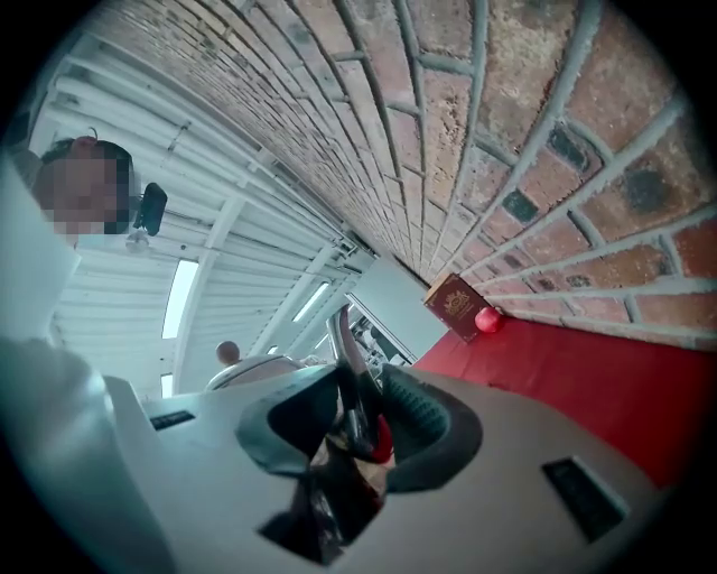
The range from the camera to pixel (425, 179) is 9.9 inches.
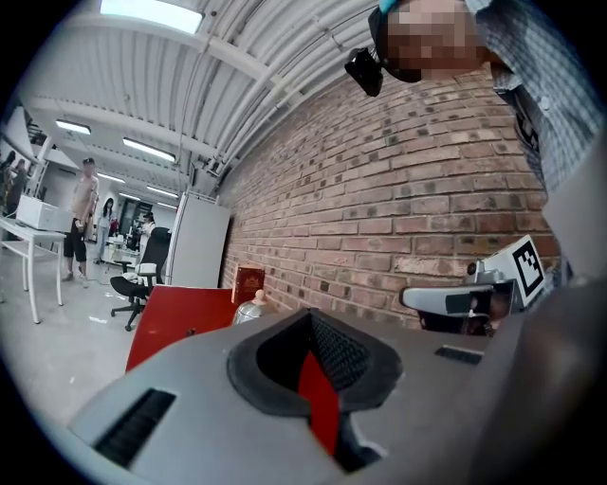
The range from the camera to pixel (304, 149) is 33.3 inches.
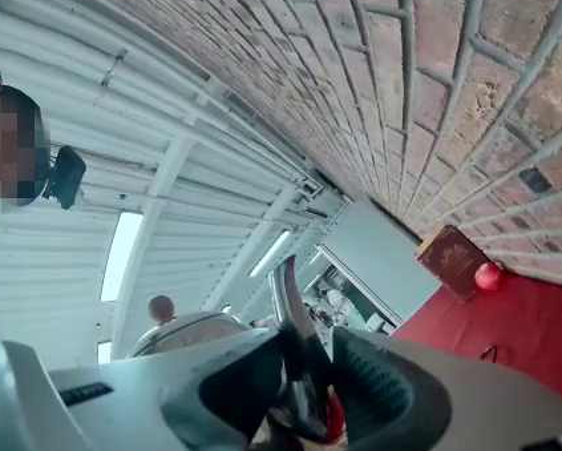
The range from the camera to pixel (356, 176) is 46.2 inches.
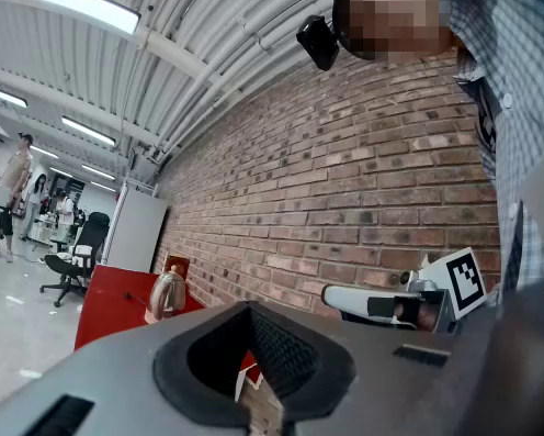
The range from the camera to pixel (94, 172) is 107.8 inches.
